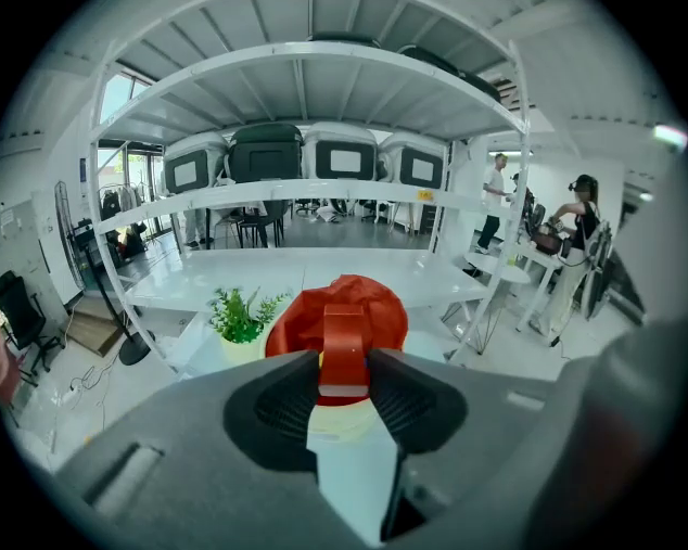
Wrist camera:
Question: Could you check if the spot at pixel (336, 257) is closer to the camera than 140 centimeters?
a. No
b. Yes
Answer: b. Yes

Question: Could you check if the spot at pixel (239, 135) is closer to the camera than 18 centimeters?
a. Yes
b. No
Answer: b. No

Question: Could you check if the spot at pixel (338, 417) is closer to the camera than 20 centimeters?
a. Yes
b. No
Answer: a. Yes

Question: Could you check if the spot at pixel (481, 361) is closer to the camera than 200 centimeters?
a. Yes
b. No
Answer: a. Yes

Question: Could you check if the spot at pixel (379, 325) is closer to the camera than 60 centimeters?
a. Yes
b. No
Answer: a. Yes

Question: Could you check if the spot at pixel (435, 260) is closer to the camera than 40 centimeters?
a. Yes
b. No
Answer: b. No

